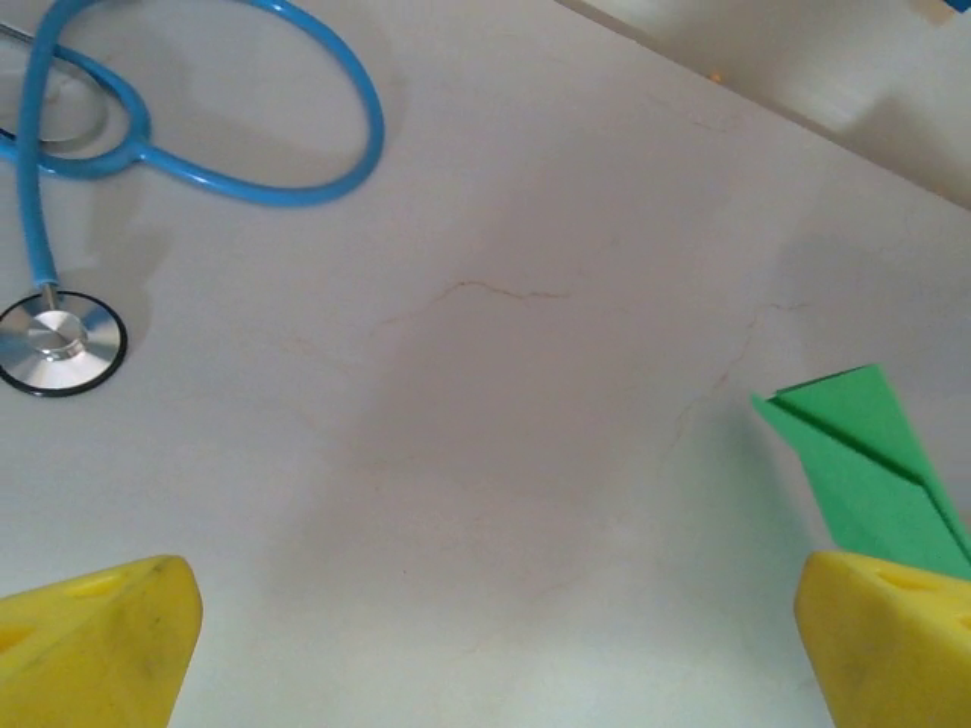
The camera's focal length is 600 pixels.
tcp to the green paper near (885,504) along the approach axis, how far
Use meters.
0.166 meters
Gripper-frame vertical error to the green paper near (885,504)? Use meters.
down: 0.118 meters
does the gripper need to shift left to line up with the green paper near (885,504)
no
